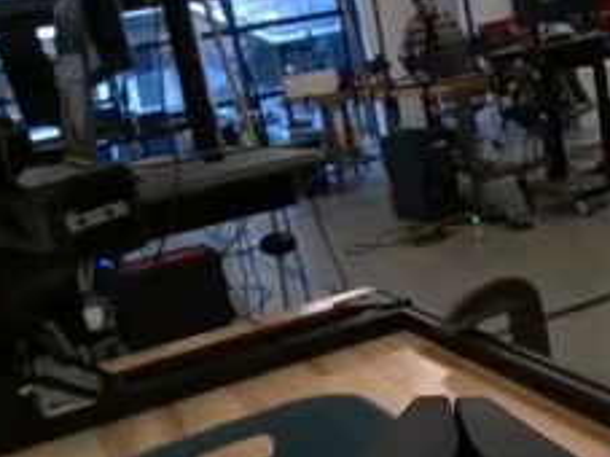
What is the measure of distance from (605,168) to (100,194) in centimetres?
461.1

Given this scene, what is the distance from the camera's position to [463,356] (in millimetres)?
715

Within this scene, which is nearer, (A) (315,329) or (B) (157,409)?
(B) (157,409)

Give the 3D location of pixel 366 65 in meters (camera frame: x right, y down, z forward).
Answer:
(0.404, -1.025, 5.616)

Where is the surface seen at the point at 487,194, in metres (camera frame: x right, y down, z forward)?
(1.111, -0.197, 5.238)

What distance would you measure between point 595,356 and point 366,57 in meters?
3.390

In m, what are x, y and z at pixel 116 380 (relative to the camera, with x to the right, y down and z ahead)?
(-0.166, 0.136, 0.779)

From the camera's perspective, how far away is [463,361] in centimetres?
70.4

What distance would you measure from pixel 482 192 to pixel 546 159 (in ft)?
1.617

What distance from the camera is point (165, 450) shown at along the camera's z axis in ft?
2.133

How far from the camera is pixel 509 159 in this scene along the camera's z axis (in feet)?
17.666

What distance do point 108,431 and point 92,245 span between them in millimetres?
184

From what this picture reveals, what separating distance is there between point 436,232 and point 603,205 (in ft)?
3.050

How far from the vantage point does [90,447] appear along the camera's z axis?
692mm

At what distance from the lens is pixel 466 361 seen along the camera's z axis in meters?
0.702

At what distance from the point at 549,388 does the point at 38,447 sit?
0.412m

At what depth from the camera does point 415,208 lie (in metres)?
5.132

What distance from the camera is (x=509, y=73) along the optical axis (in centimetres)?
494.4

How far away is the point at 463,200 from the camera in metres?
5.177
